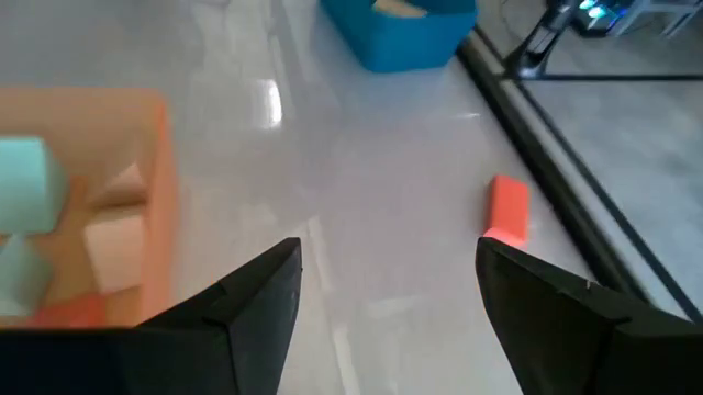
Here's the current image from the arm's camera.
Starting from the centre of the picture, which direction leads away from the pale green block at pixel (25,268), right or left? Right.
Sweeping a ruler's edge top-to-bottom across the picture, which object does it meet first, the light-blue block at pixel (33,175) or the tan block at pixel (113,235)? The light-blue block.
If the camera pans left, does the tan block at pixel (113,235) leave the frame later or earlier than whatever is at the centre right now? Later.
